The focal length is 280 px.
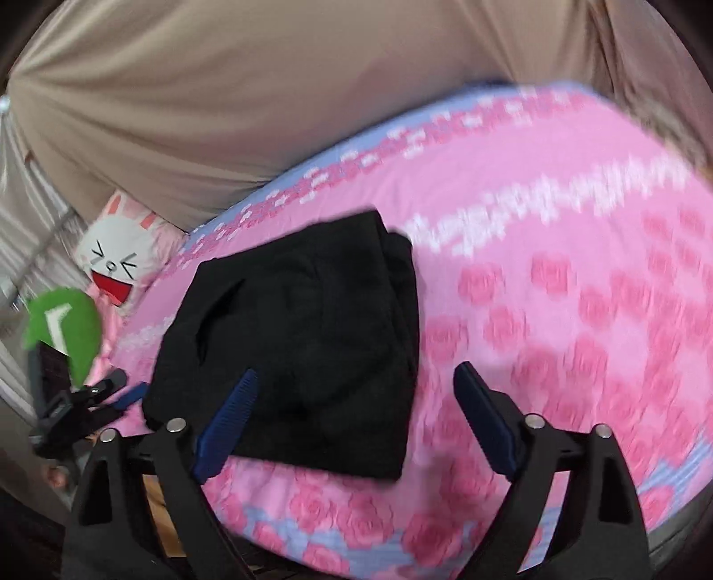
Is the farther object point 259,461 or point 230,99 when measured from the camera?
point 230,99

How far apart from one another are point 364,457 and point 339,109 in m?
0.565

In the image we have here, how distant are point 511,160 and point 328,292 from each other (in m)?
0.289

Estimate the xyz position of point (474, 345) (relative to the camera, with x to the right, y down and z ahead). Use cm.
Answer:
(8.3, 3.8, 17.6)

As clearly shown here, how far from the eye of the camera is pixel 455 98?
0.459 meters

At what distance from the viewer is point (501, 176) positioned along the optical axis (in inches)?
10.65

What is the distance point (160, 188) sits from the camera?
2.078ft

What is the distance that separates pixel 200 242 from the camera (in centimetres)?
68.4

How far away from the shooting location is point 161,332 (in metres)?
0.457

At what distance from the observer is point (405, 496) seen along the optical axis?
0.131m

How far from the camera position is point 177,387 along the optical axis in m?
0.222

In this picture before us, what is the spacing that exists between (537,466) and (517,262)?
0.609 ft

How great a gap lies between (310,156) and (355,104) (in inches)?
7.04

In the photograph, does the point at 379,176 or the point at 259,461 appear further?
the point at 379,176

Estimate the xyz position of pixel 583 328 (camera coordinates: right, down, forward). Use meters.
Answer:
(0.155, 0.026, 0.138)

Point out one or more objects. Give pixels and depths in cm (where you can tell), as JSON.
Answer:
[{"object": "white rabbit-face pillow", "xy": [118, 263], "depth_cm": 64.2}, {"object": "bed cover", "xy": [557, 312], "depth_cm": 15.6}, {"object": "folded pants", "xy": [303, 338]}]

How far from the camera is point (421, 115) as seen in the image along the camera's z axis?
0.479 meters
